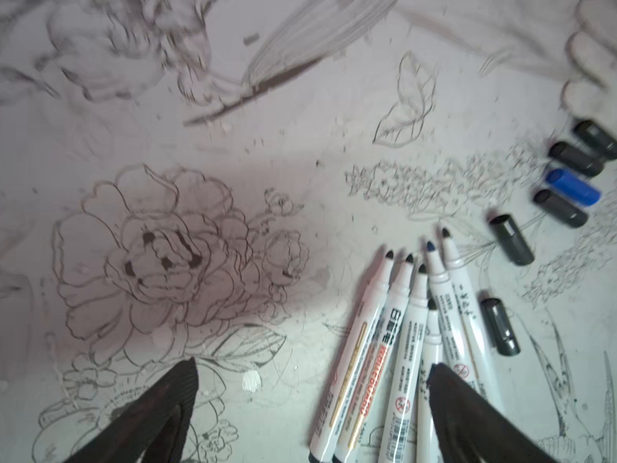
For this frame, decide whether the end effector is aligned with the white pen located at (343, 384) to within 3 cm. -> No
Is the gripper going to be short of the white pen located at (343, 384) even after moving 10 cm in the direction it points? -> No
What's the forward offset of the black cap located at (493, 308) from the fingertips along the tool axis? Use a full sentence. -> In the pointing direction, the distance still to close between the jaws and the black cap located at (493, 308) is 7.5 cm.
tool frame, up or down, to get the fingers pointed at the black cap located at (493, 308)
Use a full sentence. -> To aim directly at the black cap located at (493, 308), the end effector must shift, in its own frame, down.
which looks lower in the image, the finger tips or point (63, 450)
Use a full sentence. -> Point (63, 450) is lower in the image.
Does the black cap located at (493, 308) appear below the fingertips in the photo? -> No.
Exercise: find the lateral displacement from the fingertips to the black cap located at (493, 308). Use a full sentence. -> With respect to the gripper tips, the lateral displacement of the black cap located at (493, 308) is 12.4 cm right.
